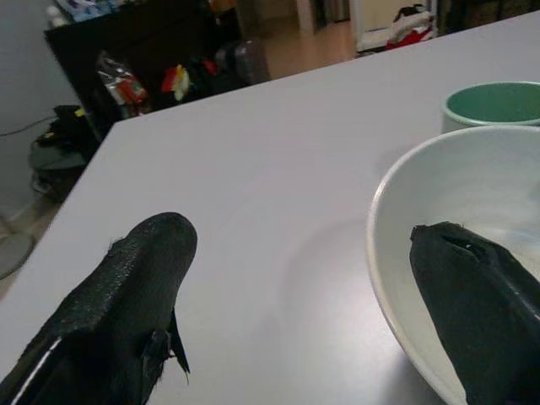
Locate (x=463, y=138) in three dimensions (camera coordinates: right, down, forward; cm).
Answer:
(11.6, -3.9, 20.8)

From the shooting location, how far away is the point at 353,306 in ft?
0.790

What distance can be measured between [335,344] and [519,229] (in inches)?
5.57

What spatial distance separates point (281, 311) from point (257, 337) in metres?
0.025

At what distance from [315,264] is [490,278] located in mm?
212

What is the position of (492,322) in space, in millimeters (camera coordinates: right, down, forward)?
(43, 23, 67)

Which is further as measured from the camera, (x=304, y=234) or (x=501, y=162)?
(x=304, y=234)

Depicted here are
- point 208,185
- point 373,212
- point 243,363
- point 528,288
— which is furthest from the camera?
point 208,185

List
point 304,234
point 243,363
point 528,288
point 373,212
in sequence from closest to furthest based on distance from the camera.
point 528,288 → point 373,212 → point 243,363 → point 304,234

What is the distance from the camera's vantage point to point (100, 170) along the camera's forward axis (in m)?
0.518

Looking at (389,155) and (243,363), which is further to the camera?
(389,155)

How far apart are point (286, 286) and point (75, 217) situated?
30.9cm

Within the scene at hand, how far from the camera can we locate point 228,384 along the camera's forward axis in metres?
0.219

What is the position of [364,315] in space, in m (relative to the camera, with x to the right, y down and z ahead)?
(0.062, 0.077, 0.233)

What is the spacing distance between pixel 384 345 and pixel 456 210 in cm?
10.0

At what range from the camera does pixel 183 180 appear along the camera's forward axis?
0.432 meters

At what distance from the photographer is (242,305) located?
26.3 centimetres

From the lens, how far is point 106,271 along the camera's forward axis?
67 mm

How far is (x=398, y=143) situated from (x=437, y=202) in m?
0.177

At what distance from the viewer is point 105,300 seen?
2.39 inches

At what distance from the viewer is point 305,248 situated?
29.3 cm

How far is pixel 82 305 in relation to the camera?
60mm
